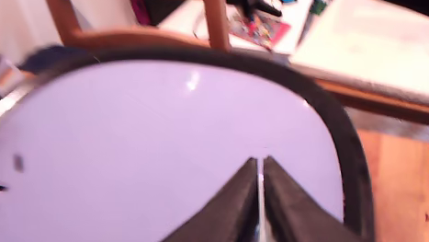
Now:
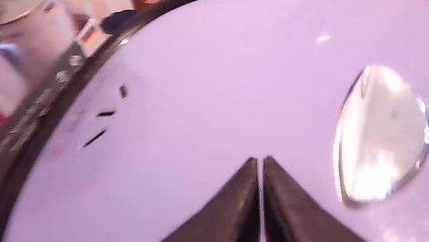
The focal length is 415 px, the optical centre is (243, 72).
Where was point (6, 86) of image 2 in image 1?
out of view
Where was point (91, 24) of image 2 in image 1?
[5, 64]
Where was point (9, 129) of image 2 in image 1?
out of view
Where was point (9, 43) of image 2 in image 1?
out of view
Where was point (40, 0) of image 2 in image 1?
out of view
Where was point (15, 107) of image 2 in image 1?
out of view
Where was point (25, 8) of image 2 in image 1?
out of view
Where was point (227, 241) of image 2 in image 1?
on the gripper
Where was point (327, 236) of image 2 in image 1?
on the gripper
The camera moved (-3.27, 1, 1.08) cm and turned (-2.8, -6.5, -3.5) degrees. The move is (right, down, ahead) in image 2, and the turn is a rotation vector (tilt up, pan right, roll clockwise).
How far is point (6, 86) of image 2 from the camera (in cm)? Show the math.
In image 1: out of view, so can't triangulate
Depth by eye ≈ 40.2 cm
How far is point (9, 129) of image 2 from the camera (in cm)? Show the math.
In image 1: out of view, so can't triangulate
Depth by eye ≈ 40.5 cm
